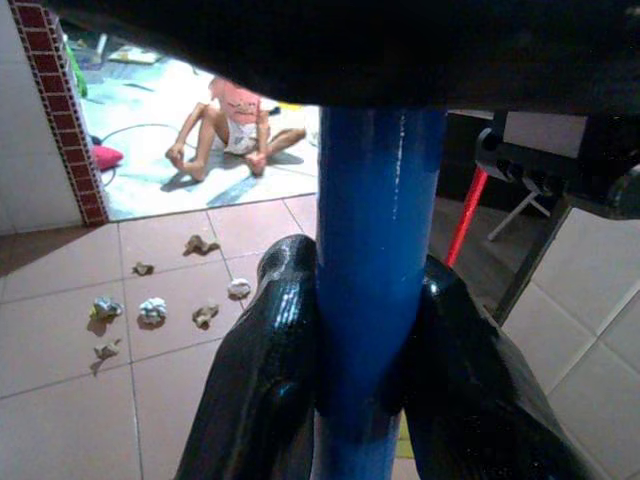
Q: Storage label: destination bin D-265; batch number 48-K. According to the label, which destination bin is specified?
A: Bin D-265
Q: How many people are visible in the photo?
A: There is one person visible.
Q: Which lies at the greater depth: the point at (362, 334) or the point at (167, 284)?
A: point at (167, 284)
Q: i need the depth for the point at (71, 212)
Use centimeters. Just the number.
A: 114.8
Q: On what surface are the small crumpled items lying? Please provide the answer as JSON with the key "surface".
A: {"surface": "tiled floor"}
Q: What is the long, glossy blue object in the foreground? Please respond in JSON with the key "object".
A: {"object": "pole or handle"}
